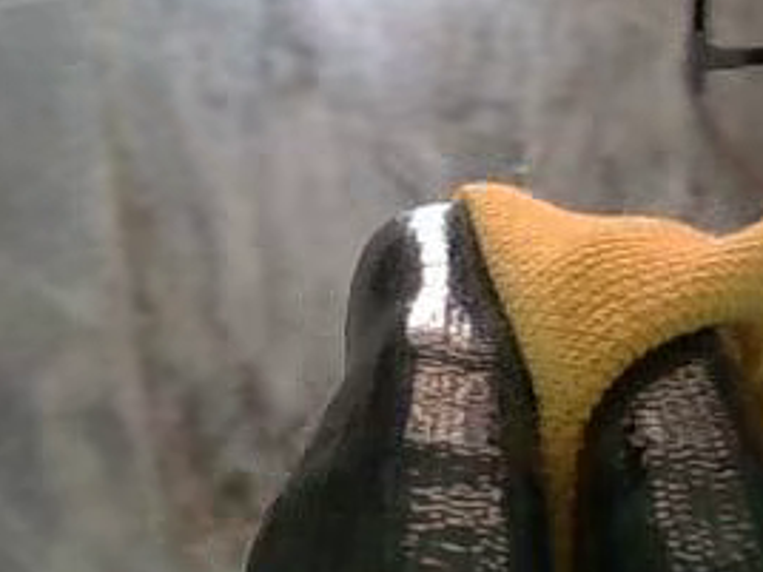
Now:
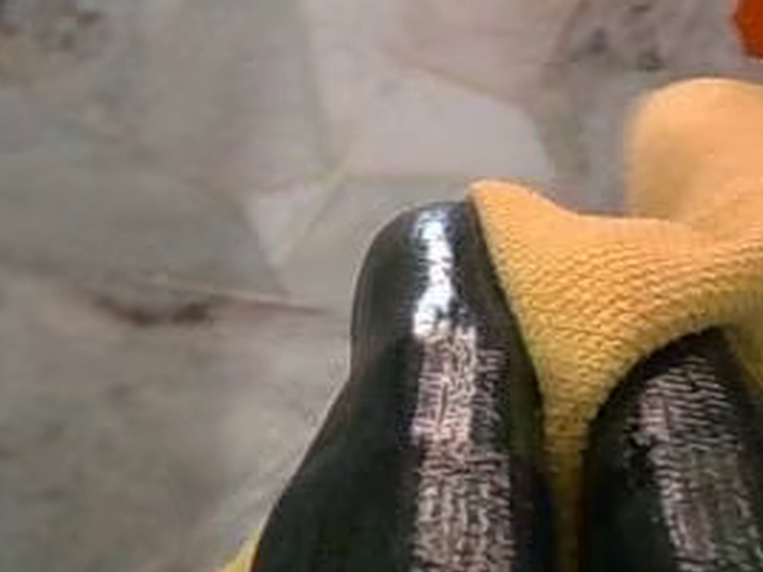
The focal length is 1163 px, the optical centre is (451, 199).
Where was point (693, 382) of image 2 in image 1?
on the gripper
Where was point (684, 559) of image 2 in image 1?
on the gripper
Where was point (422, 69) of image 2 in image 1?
hidden
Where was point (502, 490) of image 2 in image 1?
on the gripper
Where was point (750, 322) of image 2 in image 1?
on the gripper
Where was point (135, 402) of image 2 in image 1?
out of view
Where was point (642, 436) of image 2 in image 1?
on the gripper
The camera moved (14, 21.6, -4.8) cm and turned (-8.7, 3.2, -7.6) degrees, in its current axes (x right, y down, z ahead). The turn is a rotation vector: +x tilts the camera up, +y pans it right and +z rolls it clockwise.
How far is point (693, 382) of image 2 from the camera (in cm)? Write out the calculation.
Same point in image 1: it moves with the camera, so can't triangulate
Estimated depth ≈ 6.7 cm
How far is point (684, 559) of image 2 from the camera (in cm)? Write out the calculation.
Same point in image 1: it moves with the camera, so can't triangulate
Estimated depth ≈ 5.9 cm
